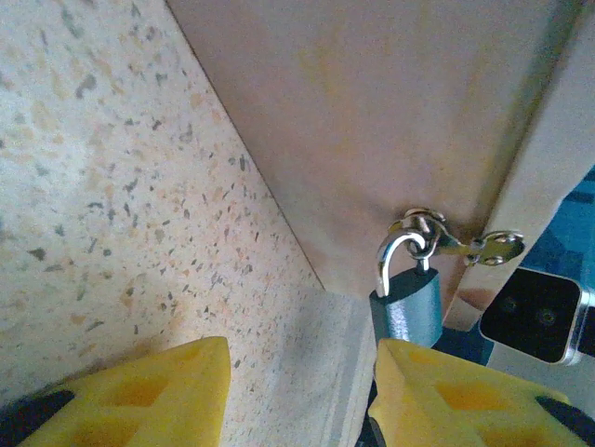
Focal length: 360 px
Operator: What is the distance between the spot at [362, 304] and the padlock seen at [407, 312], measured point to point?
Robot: Approx. 26.7 centimetres.
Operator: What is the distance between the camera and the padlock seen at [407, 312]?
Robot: Approx. 11.3 centimetres.
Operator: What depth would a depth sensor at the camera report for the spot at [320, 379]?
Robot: Approx. 26.2 centimetres.
